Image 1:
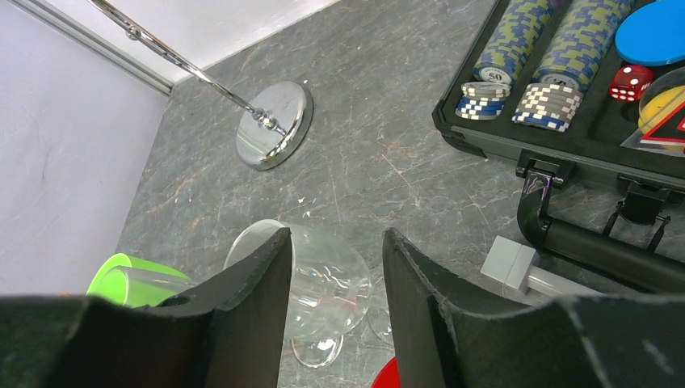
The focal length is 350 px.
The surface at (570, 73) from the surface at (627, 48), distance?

3.6 cm

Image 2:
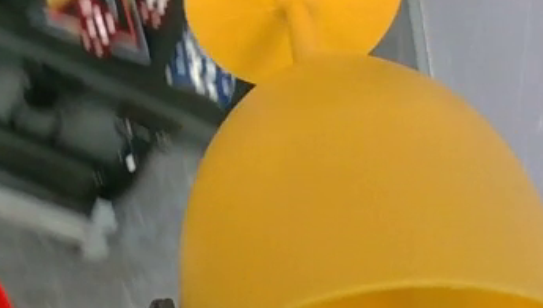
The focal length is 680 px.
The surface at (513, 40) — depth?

50.1 cm

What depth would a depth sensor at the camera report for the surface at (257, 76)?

25.2 cm

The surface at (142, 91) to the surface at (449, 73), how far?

27.2 cm

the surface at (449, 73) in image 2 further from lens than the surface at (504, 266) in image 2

Yes

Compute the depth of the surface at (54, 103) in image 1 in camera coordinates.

71.8 cm

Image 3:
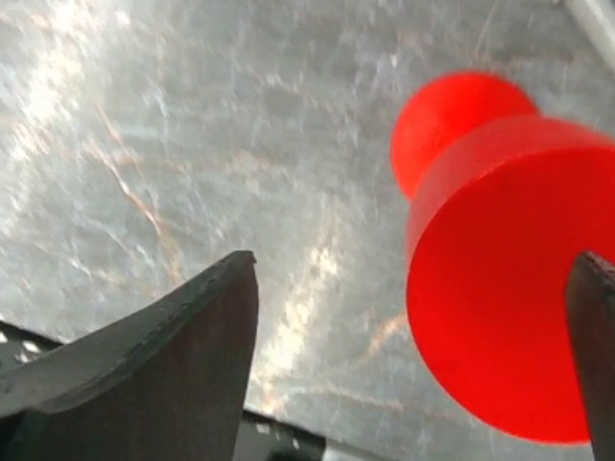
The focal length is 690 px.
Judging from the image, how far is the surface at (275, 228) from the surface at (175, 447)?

23.4 cm

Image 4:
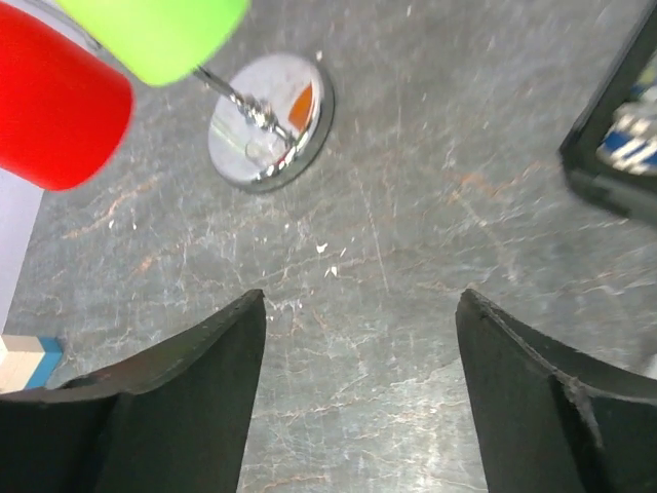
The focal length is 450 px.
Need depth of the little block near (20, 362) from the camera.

51.7 cm

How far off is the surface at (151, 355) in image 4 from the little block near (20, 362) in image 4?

53.1 cm

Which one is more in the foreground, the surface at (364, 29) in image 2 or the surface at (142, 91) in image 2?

The surface at (364, 29) in image 2

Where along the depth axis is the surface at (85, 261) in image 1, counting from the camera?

73.8 cm

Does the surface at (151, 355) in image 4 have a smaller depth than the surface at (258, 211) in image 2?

Yes

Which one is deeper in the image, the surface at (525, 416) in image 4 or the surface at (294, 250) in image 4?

The surface at (294, 250) in image 4

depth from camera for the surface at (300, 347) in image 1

37.0 cm

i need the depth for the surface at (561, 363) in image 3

17.1 cm

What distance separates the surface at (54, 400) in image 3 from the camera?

7.8 cm

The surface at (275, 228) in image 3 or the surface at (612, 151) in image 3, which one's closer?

The surface at (612, 151) in image 3

